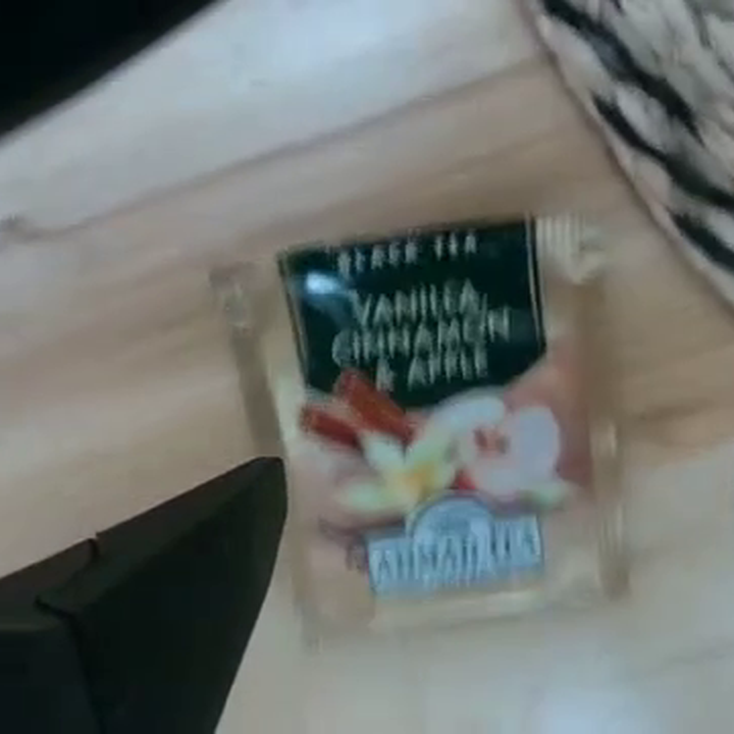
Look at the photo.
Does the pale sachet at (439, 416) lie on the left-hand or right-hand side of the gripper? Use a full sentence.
The lateral correction needed for the pale sachet at (439, 416) is to the left.

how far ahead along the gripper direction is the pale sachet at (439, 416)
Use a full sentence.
Only counting the approach direction, the pale sachet at (439, 416) is forward of the fingertip plane by 2cm.

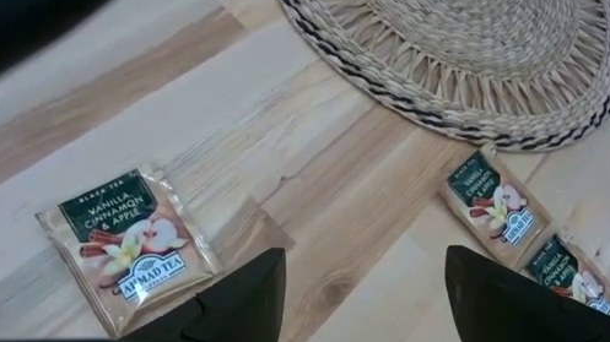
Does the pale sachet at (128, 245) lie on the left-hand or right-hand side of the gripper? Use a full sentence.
The lateral correction needed for the pale sachet at (128, 245) is to the left.

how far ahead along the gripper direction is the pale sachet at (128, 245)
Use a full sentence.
Only counting the approach direction, the pale sachet at (128, 245) is forward of the fingertip plane by 9cm.

